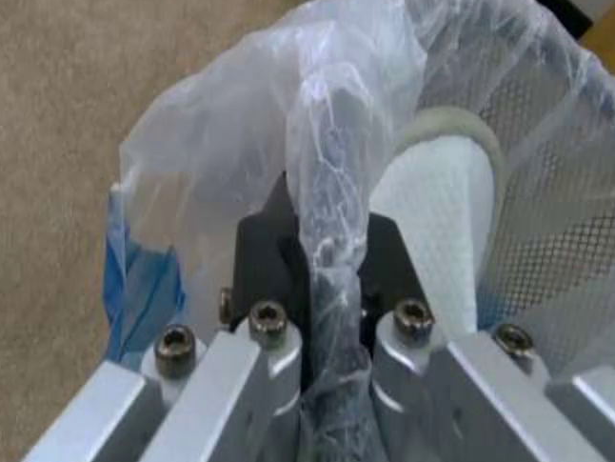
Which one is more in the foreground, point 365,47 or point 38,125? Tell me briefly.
Point 365,47, by the look of it.
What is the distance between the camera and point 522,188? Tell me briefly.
Estimated at 8.3 inches.
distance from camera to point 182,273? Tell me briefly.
It's 7.0 inches away.
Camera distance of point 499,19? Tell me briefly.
It's about 6.7 inches away.
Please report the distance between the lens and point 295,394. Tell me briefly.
I'd estimate 3.7 inches.
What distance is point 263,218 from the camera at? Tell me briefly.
Roughly 4.8 inches from the viewpoint.
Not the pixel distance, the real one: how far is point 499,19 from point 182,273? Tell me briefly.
~5.3 inches
